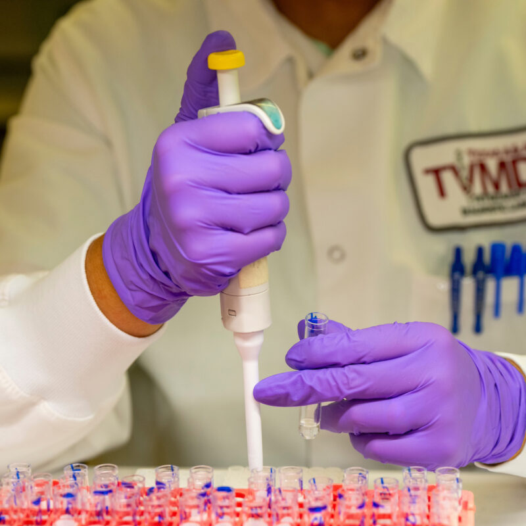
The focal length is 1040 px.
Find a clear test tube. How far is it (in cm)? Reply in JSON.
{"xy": [311, 409], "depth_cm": 63.6}
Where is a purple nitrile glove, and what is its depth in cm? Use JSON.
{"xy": [199, 202], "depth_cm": 59.3}
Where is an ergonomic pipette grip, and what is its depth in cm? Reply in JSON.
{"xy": [254, 274], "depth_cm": 60.5}
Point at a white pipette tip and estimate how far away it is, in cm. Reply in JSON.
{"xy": [250, 381], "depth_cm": 61.6}
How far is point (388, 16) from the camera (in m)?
0.810
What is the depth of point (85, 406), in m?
0.713
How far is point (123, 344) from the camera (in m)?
0.674
